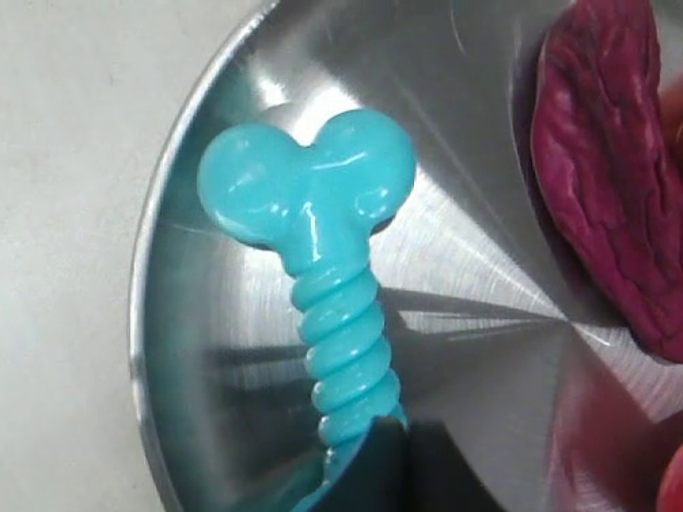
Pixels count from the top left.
Relative to my fingers, the plate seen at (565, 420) is on my right.
Projected onto the approach axis, the distance from the fingertips to the plate comes to 9.0 centimeters.
